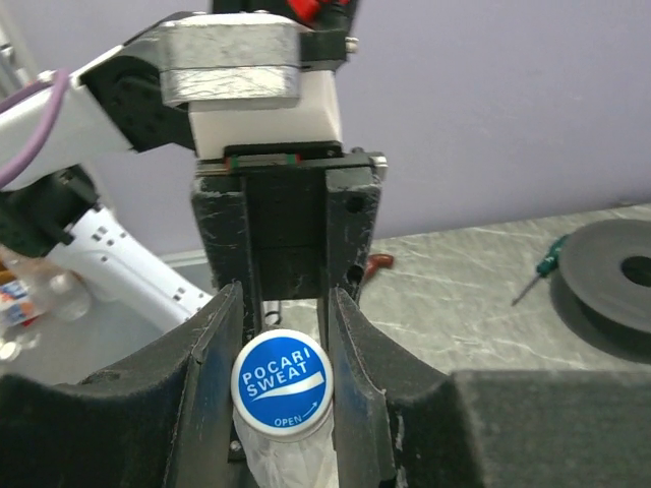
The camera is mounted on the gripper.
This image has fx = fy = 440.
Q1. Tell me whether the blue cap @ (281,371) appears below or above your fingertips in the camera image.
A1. below

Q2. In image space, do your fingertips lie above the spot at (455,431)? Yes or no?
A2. yes

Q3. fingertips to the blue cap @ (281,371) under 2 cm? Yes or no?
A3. no

